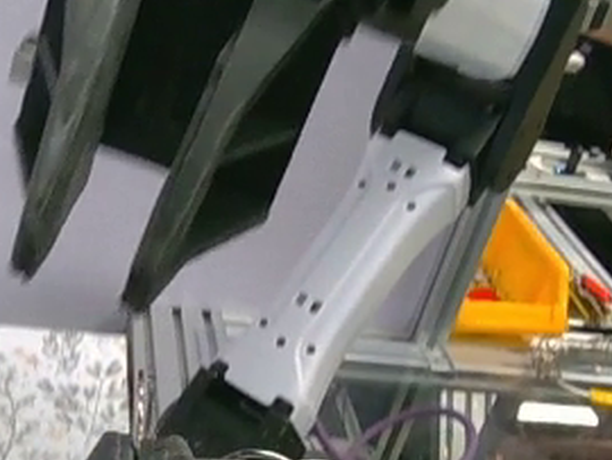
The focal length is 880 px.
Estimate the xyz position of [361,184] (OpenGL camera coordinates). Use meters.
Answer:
(0.033, 0.027, -0.570)

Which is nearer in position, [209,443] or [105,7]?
[105,7]

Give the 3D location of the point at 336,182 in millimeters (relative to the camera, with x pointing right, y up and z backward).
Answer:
(25, 42, -830)

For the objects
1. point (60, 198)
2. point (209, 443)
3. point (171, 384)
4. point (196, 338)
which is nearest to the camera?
point (60, 198)

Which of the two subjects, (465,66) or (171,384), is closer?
(465,66)

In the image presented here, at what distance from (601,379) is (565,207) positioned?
519 mm

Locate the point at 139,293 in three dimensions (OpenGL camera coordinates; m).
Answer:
(-0.032, -0.012, -0.167)

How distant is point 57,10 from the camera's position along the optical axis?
0.211m

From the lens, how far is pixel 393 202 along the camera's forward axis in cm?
55.2

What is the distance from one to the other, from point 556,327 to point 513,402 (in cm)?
11.7

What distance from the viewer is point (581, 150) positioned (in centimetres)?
149.7

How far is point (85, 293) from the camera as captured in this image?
0.829 metres

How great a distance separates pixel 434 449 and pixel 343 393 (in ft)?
0.312

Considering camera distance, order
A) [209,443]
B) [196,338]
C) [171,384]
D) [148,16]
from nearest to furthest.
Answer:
1. [148,16]
2. [209,443]
3. [171,384]
4. [196,338]

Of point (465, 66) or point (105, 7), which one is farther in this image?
point (465, 66)

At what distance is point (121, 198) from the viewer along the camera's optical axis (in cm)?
79.2

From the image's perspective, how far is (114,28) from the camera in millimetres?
181

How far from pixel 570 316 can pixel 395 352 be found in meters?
0.253

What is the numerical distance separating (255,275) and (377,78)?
0.215 metres

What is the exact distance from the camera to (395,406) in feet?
2.681

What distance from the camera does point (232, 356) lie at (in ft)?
1.728

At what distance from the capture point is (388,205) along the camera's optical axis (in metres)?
0.552

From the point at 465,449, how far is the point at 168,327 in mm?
290
